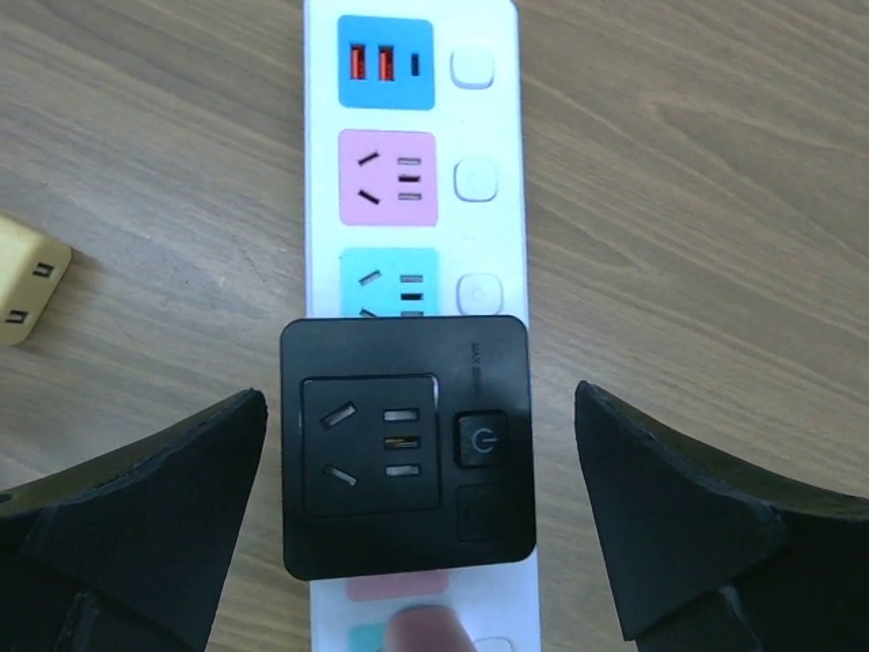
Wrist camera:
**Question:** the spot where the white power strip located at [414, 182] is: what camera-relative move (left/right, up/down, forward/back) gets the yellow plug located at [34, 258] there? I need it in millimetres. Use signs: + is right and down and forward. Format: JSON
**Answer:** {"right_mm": 124, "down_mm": -28, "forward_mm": 13}

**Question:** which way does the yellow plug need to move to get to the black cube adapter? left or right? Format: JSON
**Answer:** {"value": "right"}

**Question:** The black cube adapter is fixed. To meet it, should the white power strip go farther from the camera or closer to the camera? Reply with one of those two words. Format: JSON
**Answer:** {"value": "closer"}

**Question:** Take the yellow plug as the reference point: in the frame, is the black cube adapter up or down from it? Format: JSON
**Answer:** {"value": "down"}

